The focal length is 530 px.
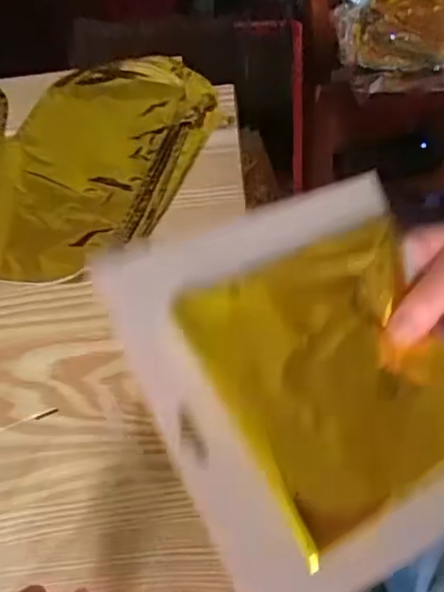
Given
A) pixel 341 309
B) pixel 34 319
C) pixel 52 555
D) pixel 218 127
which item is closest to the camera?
pixel 341 309

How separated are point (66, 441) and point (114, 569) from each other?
0.294 feet

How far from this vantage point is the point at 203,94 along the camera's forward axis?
492mm

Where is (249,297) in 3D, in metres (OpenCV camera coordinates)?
(0.015, 0.003, 0.268)

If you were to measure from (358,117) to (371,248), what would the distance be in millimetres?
608

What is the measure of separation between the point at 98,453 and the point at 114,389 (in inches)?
1.74

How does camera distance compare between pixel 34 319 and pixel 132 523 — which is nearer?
pixel 132 523

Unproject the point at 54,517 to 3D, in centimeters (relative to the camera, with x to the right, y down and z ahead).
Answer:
(-10.2, 14.0, 33.1)

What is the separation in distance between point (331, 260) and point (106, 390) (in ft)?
0.584

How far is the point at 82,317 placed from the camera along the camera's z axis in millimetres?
400

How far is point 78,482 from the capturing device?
33.9 centimetres

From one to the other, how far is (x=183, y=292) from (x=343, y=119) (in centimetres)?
66.6

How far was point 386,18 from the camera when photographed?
2.946 feet

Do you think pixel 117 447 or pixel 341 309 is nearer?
pixel 341 309

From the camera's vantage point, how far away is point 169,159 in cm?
46.5

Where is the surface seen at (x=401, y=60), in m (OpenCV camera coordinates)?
(0.282, -0.355, 0.850)

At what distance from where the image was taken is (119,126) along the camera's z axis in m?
0.485

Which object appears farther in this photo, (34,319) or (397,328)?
(34,319)

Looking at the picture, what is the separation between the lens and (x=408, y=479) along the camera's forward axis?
0.219m

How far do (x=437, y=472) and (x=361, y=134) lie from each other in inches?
28.34

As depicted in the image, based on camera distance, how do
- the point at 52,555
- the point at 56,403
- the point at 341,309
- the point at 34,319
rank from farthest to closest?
the point at 34,319 > the point at 56,403 > the point at 52,555 > the point at 341,309

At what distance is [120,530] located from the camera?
31.8cm

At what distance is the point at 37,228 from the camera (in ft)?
1.437
